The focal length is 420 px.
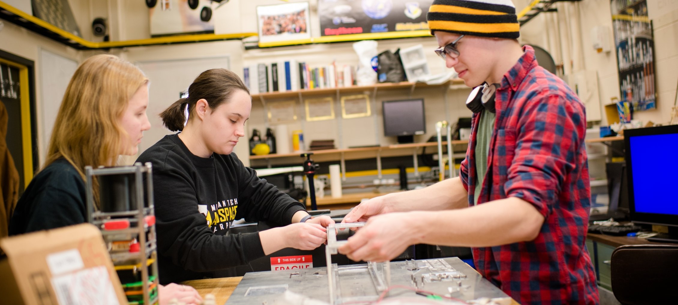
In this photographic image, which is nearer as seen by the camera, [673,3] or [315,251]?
[315,251]

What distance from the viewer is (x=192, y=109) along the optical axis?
5.11ft

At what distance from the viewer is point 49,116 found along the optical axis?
411 cm

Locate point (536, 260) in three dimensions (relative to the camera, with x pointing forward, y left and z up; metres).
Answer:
(1.02, -0.47, -0.26)

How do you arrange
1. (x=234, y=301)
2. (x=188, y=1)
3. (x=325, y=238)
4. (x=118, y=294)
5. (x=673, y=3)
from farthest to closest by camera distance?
(x=188, y=1) → (x=673, y=3) → (x=325, y=238) → (x=234, y=301) → (x=118, y=294)

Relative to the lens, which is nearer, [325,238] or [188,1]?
[325,238]

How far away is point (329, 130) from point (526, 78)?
3961mm

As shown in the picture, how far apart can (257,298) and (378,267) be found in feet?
1.15

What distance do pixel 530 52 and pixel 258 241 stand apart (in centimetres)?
91

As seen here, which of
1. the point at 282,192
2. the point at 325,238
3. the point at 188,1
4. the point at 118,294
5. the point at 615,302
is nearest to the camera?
the point at 118,294

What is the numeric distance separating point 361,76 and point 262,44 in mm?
1168

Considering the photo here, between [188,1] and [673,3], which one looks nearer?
[673,3]

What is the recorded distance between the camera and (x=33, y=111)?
388 centimetres

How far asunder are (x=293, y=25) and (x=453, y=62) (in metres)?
3.87

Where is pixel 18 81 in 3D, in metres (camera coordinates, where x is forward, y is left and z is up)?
(3.84, 2.92, 0.65)

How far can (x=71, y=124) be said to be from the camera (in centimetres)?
105

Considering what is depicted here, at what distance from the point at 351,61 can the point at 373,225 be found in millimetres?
4252

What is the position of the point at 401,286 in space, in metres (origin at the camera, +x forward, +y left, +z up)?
(1.02, -0.15, -0.32)

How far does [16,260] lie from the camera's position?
0.61 metres

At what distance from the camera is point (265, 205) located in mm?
1739

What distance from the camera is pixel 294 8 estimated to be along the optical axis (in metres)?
4.77

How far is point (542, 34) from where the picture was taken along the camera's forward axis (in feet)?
15.6

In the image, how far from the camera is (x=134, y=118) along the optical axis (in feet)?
3.63
